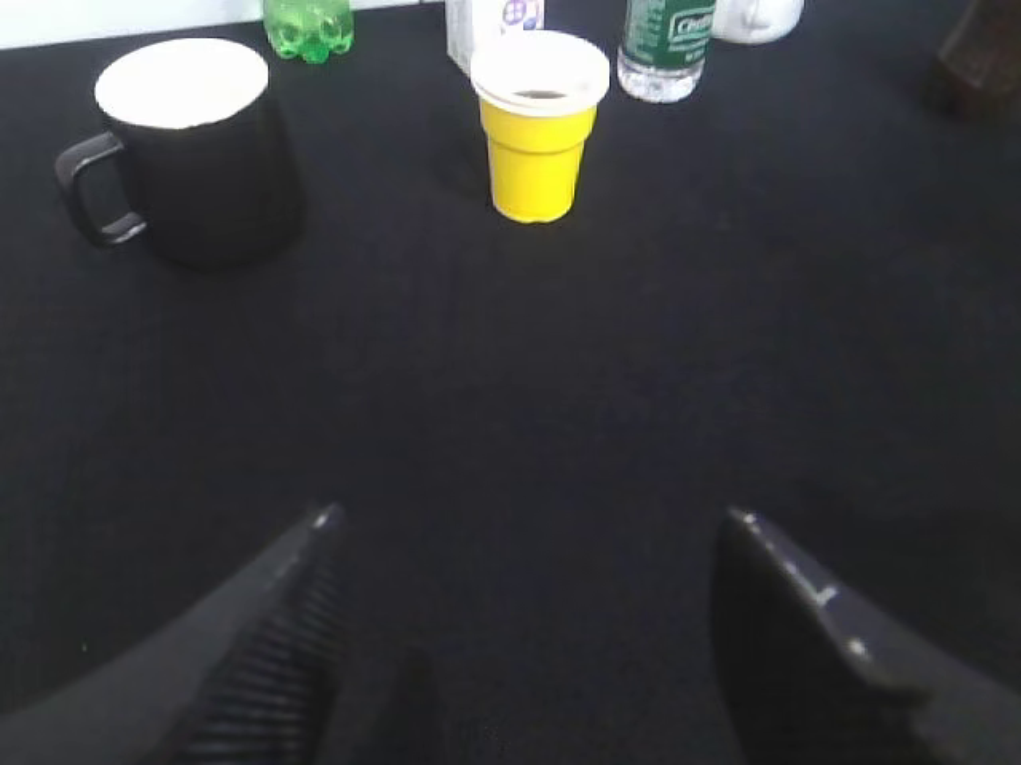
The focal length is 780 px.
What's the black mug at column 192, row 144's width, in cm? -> 10.5
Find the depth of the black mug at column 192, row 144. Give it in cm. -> 36.6
